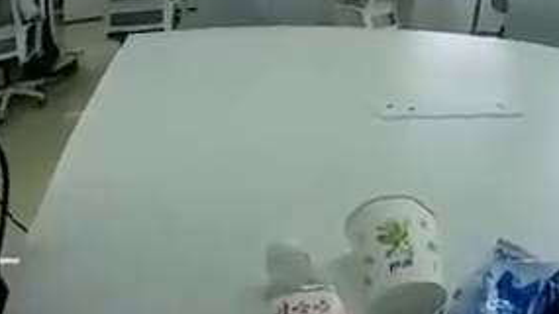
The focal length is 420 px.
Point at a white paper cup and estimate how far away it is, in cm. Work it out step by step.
Pixel: (391, 228)
Opposite edges: (360, 265), (438, 254)
Span in pixels = sqrt((438 - 360)^2 + (265 - 254)^2) = 79 px
Physical span ≈ 5.5 cm
Distance = focal length * physical span / span in pixels = 420 * 5.5 / 79 = 29.2 cm
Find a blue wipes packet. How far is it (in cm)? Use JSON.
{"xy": [501, 301], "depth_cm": 28.8}
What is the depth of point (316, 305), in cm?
23.5
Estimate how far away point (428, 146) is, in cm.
53.7
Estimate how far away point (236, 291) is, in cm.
30.5
